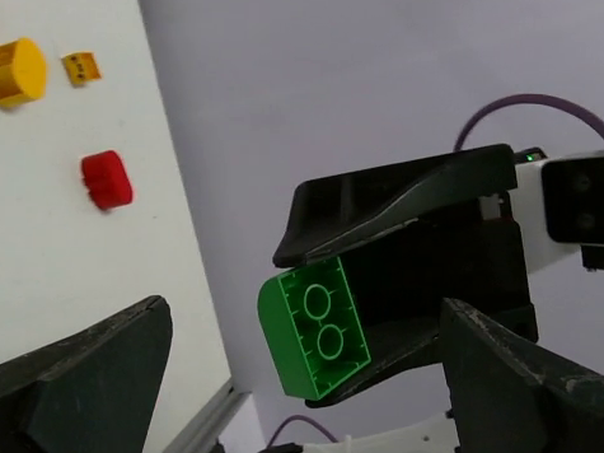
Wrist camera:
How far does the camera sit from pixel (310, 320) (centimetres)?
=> 18.4
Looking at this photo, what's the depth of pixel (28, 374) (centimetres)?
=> 8.7
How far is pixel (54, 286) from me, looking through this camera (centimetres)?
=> 46.7
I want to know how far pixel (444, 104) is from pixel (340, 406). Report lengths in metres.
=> 0.553
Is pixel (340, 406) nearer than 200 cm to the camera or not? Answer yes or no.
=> yes
